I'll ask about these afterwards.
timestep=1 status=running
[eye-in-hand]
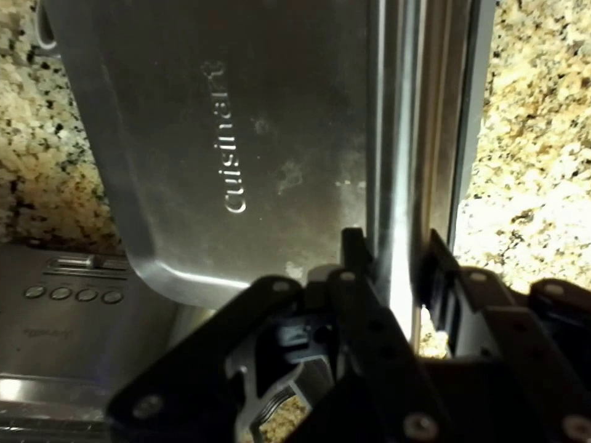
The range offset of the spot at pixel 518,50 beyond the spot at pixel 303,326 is 29.1 centimetres.
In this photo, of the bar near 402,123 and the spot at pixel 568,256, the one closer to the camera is the bar near 402,123.
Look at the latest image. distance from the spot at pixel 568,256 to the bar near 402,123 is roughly 50.0 centimetres
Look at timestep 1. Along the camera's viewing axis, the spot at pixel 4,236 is 50.2 centimetres out.
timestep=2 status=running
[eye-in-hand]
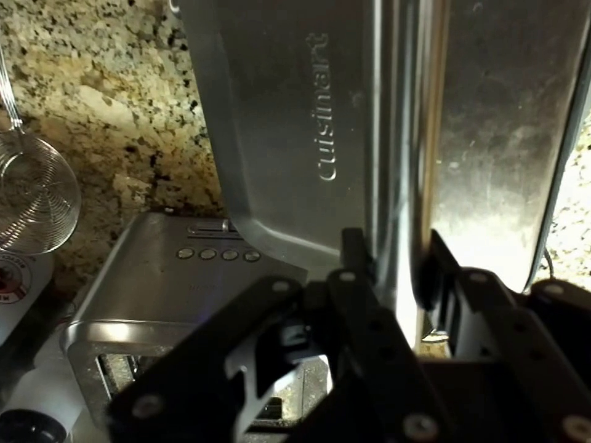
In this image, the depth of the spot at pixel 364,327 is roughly 9.7 centimetres.
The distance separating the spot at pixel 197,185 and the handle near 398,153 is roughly 43.4 centimetres.
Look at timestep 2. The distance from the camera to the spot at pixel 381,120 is 12.7 centimetres.
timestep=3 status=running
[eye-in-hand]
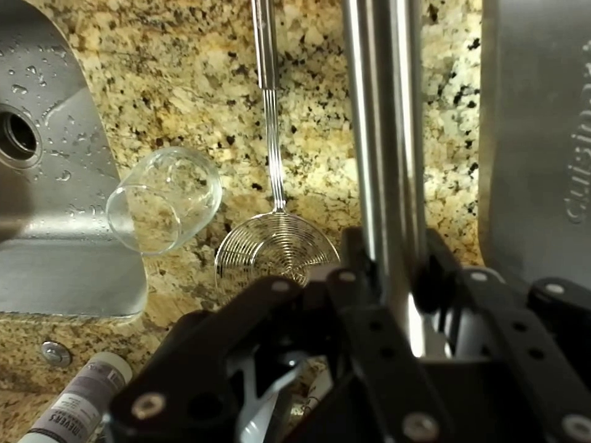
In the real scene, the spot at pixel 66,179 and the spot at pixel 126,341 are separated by 36.6 centimetres, point to point.
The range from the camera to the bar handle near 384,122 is 12.5 centimetres.
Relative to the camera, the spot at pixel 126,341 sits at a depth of 61.3 centimetres.
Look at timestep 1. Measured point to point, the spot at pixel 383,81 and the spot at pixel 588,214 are 48.3 centimetres apart.
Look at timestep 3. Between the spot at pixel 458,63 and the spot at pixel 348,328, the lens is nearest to the spot at pixel 348,328.
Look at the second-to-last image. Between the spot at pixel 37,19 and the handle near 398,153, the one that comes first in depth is the handle near 398,153.
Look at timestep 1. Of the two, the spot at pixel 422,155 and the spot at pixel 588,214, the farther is the spot at pixel 588,214.
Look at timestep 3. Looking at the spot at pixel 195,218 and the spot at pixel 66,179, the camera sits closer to the spot at pixel 195,218.
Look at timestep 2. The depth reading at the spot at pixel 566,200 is 51.9 centimetres.
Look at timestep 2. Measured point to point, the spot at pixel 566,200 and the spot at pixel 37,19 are 59.4 centimetres apart.
